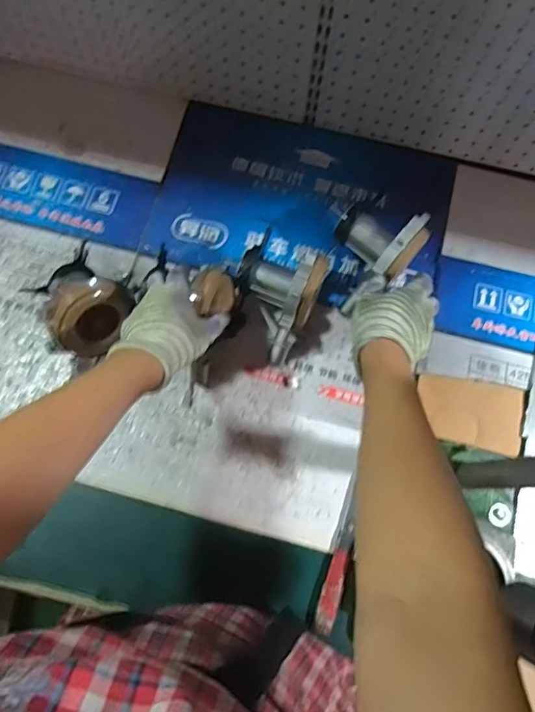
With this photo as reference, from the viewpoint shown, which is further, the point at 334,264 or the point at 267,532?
the point at 334,264

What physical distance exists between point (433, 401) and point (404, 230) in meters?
0.234

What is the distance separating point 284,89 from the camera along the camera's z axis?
711mm

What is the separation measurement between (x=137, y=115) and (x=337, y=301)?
42.9 centimetres

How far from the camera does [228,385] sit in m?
0.665

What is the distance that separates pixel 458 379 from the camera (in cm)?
67.4

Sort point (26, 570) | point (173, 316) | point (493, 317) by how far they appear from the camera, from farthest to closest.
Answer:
point (493, 317)
point (26, 570)
point (173, 316)

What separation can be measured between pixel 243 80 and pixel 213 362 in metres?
0.408

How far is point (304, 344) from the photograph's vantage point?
0.686 meters

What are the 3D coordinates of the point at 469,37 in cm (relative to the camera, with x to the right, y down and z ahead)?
(23.8, -37.6, 58.0)

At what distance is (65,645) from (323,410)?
45.1cm

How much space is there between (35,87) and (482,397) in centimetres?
81.0

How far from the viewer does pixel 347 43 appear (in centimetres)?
61.9

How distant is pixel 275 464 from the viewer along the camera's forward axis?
641mm

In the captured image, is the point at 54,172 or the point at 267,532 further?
the point at 54,172

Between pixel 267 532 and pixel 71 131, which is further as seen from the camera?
pixel 71 131

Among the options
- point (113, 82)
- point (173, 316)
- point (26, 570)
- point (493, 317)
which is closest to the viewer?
point (173, 316)

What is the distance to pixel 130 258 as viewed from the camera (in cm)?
70.1

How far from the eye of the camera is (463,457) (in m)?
0.595

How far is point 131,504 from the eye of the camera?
0.627 m

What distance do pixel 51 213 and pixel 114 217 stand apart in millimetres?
92

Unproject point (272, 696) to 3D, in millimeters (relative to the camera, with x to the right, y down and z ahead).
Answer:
(4, 261, 376)

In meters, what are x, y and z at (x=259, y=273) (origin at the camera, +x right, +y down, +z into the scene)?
(-0.010, -0.103, 0.609)
